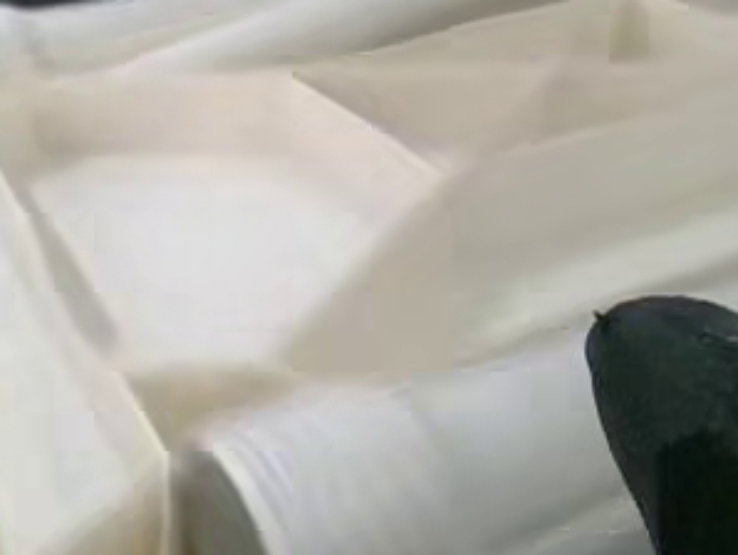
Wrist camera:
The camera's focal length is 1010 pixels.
Q1. closest to cam between pixel (479, 281) and pixel (157, 149)?
A1. Pixel (479, 281)

Q2. How do pixel (528, 78) and pixel (652, 211) compare, which is closer to the camera?
A2. Pixel (652, 211)

Q3. Where along the depth axis is pixel (112, 308), counting from the camera?
A3. 29.9cm

Q4. How far are pixel (479, 281) and pixel (112, 308) from each other?
A4. 10.8cm

Q5. the depth at pixel (191, 189)?
A5. 35.8cm

